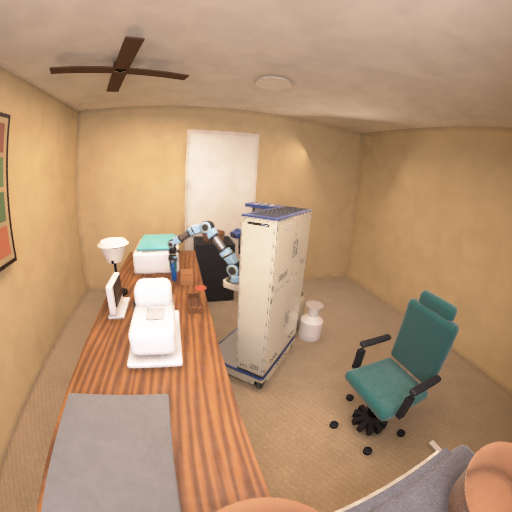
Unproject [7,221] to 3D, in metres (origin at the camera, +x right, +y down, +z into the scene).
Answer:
(-1.936, -0.269, 1.328)

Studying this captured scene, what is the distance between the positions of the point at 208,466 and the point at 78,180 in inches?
146.25

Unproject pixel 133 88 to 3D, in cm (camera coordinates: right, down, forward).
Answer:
(-133.1, -181.9, 216.5)

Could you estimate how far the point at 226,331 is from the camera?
2.851m

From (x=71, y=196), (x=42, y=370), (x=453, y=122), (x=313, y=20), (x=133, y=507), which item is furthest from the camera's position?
(x=71, y=196)

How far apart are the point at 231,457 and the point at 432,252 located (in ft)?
10.781

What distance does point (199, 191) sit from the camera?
3450 millimetres

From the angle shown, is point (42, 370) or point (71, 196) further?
point (71, 196)

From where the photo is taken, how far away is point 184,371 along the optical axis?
3.887 feet

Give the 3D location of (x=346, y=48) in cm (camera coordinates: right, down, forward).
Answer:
(61.5, -141.0, 127.5)

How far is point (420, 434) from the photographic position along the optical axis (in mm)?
1414

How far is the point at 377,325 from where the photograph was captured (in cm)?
306.7

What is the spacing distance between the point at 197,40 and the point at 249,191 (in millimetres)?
2432

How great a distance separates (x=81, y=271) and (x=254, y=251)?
303.4 centimetres

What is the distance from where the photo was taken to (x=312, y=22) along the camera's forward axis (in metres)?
1.030

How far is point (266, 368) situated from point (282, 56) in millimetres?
2478

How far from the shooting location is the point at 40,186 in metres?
1.956

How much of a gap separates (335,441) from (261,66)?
3029 millimetres

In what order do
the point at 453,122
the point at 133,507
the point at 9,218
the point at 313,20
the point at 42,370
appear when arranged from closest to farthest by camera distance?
1. the point at 133,507
2. the point at 313,20
3. the point at 9,218
4. the point at 42,370
5. the point at 453,122

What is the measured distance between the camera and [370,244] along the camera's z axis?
4067 millimetres

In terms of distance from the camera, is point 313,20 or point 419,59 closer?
point 313,20

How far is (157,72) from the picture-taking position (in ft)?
5.349

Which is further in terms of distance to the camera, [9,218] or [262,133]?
[262,133]
